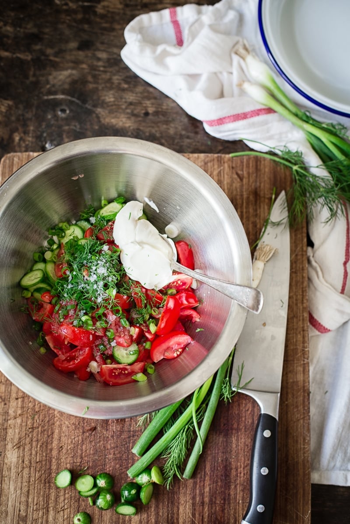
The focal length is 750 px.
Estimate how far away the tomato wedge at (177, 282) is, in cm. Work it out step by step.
Opposite edges: (161, 289), (192, 279)
Actual size parallel to the image plane ≈ 3.5 cm
Size in the image = √((192 - 161)² + (289 - 279)²) = 33 px
Distance = focal length · actual size / size in the image = 750 · 3.5 / 33 = 79.5 cm
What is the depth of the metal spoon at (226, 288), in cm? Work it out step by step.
Opposite edges: (172, 262), (262, 306)
Actual size parallel to the image plane ≈ 9.8 cm
Size in the image = √((262 - 172)² + (306 - 262)²) = 100 px
Distance = focal length · actual size / size in the image = 750 · 9.8 / 100 = 73.5 cm
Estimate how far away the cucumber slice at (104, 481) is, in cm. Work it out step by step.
Opposite edges: (94, 481), (114, 481)
Actual size parallel to the image plane ≈ 2.1 cm
Size in the image = 114 - 94 = 20 px
Distance = focal length · actual size / size in the image = 750 · 2.1 / 20 = 78.8 cm
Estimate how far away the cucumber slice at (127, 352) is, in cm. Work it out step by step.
Opposite edges: (112, 353), (139, 353)
Actual size parallel to the image plane ≈ 2.8 cm
Size in the image = 139 - 112 = 27 px
Distance = focal length · actual size / size in the image = 750 · 2.8 / 27 = 77.8 cm
